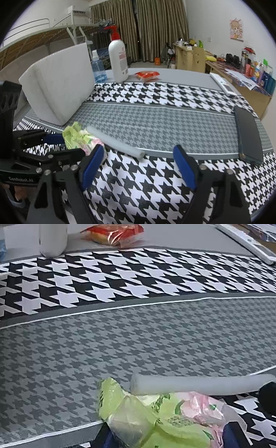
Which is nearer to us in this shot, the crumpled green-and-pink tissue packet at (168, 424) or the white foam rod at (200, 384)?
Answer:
The crumpled green-and-pink tissue packet
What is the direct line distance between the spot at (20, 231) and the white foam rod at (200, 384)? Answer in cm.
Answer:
~36.5 centimeters
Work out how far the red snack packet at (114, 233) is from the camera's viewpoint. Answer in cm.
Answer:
~30.9 centimeters
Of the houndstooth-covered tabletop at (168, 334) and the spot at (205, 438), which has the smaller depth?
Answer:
The spot at (205, 438)
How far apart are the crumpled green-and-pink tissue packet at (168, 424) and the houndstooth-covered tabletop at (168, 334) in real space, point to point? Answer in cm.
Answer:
~10.4 centimeters
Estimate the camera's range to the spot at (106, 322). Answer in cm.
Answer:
~20.4 centimeters
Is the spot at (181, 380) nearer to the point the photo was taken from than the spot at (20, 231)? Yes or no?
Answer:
Yes
